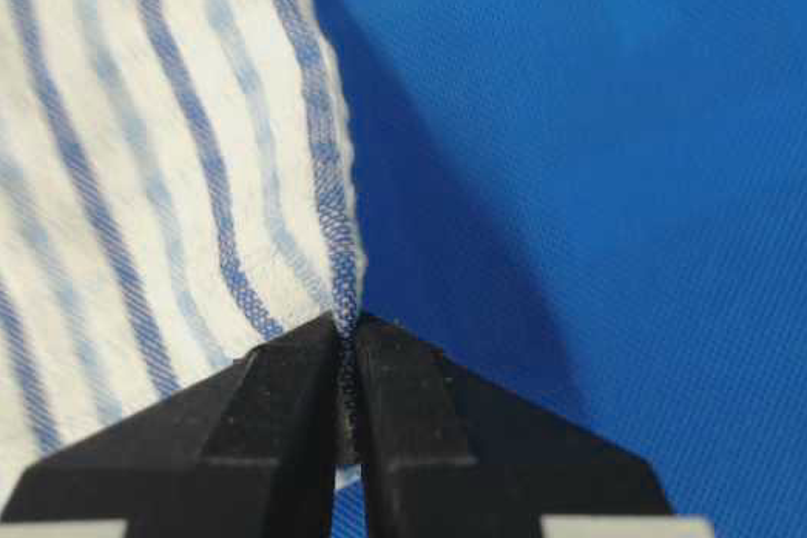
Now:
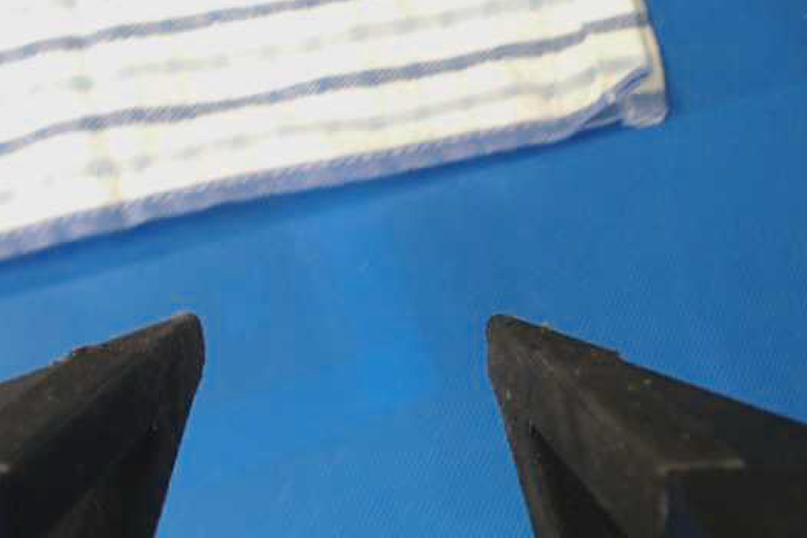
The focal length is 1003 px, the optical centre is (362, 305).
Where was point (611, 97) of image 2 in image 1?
out of view
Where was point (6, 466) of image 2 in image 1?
on the gripper
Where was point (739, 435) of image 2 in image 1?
on the gripper
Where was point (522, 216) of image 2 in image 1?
out of view
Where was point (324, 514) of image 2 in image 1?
[708, 250]
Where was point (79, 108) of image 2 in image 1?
out of view
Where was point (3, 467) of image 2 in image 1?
on the gripper
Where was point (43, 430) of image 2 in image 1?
on the gripper
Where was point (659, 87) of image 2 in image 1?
out of view
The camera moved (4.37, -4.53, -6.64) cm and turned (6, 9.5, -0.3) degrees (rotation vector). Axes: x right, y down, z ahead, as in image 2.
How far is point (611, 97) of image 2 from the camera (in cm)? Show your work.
Same point in image 1: out of view, so can't triangulate
Estimated depth: about 29.0 cm
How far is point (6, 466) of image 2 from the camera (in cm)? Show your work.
Same point in image 1: it moves with the camera, so can't triangulate
Estimated depth: about 9.0 cm
